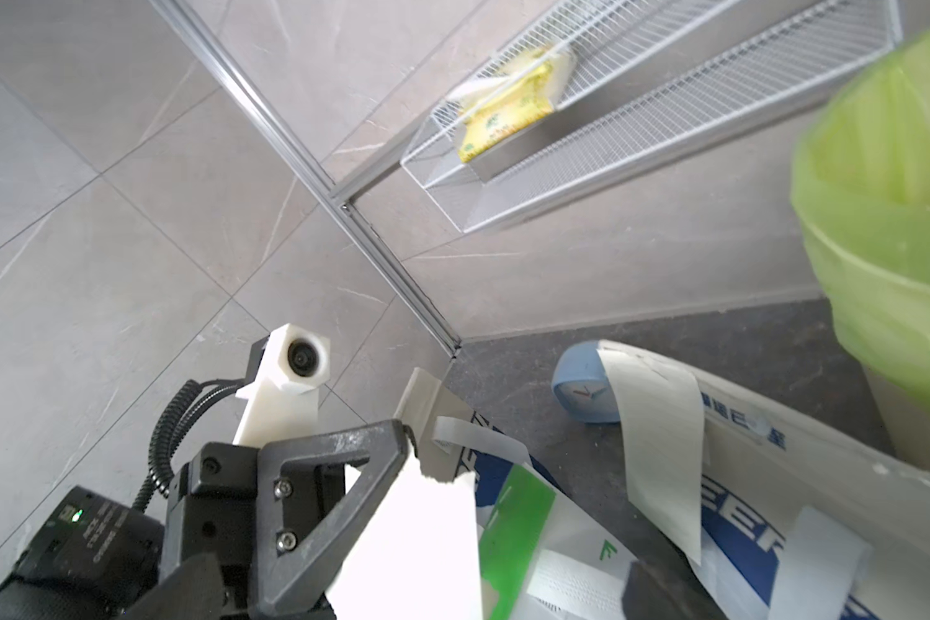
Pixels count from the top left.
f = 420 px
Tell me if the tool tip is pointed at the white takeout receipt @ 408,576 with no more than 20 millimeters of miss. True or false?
false
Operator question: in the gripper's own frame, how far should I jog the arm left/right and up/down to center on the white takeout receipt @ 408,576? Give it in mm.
left by 7, down by 38
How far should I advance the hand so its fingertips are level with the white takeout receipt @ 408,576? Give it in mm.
27
